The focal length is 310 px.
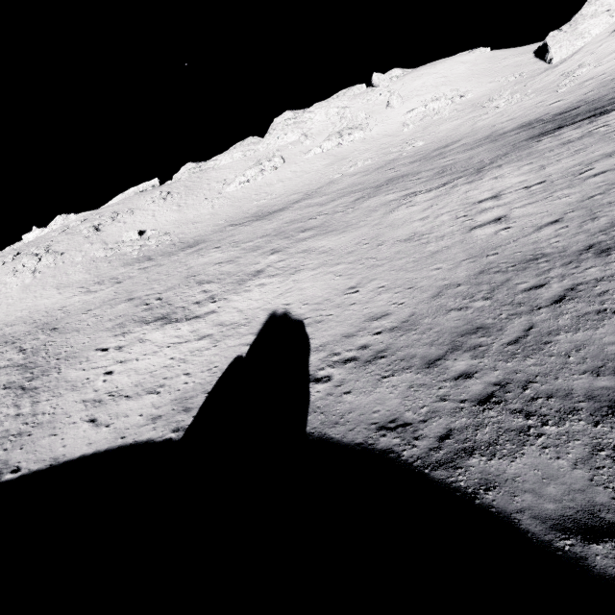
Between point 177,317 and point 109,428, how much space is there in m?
9.29

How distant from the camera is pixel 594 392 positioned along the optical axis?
6.27m

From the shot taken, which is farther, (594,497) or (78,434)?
(78,434)

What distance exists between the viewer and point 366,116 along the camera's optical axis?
58375 mm

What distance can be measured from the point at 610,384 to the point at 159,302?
26.1 metres

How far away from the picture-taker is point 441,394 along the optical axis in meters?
8.27

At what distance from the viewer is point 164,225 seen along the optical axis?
48406 millimetres

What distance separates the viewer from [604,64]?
3747cm

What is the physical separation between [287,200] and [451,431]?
42.4 m

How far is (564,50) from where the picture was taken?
44875 mm

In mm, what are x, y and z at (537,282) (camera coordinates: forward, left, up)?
(10055, -7525, 801)

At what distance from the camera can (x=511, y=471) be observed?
5.80m

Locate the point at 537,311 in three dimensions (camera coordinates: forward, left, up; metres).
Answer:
(9.00, -6.74, -0.13)

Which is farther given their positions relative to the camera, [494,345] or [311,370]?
[311,370]

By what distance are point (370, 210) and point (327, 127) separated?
4758 cm

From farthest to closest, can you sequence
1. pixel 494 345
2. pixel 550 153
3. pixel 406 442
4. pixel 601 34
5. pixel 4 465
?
pixel 601 34
pixel 550 153
pixel 4 465
pixel 494 345
pixel 406 442

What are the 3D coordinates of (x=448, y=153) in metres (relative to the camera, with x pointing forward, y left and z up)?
(33.91, -15.52, 17.01)

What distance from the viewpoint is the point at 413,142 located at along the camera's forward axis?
152 ft

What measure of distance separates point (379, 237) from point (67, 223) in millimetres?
63297

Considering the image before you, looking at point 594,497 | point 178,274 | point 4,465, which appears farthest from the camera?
point 178,274

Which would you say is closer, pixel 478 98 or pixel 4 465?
pixel 4 465

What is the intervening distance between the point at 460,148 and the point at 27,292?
180 ft

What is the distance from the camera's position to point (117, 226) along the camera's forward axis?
49.8 m
